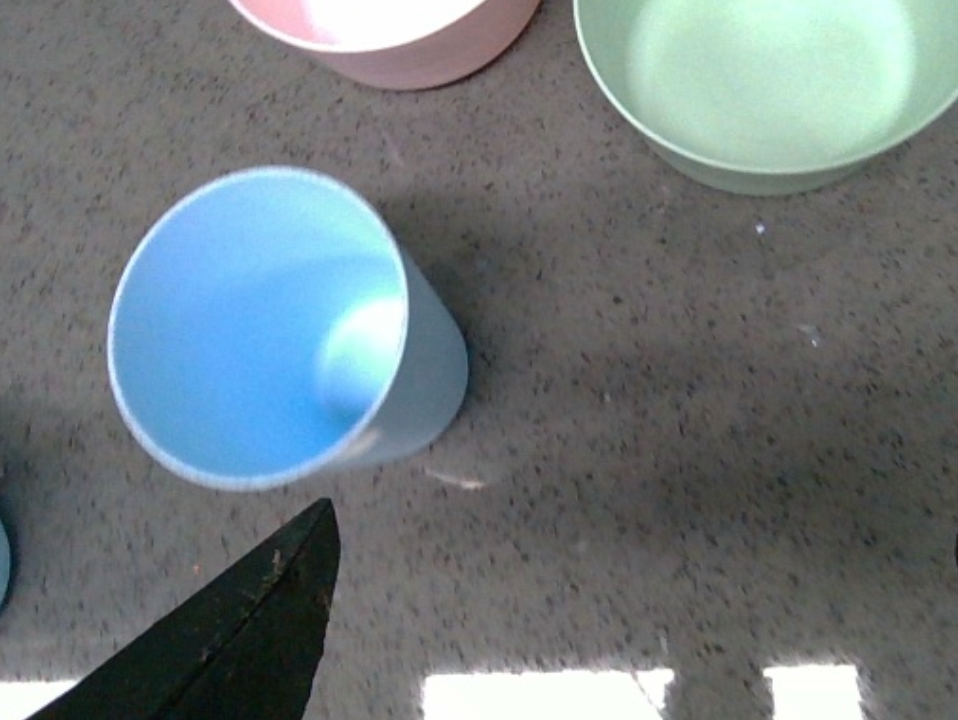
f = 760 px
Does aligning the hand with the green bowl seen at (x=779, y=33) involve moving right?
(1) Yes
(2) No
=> (1)
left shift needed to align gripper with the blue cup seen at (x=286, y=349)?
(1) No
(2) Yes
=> (2)
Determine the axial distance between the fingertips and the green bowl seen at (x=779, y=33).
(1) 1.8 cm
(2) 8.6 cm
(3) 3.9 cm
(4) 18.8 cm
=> (4)
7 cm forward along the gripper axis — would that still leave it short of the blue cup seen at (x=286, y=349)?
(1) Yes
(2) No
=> (1)
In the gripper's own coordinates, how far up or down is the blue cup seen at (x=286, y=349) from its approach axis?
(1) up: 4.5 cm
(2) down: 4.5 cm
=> (2)
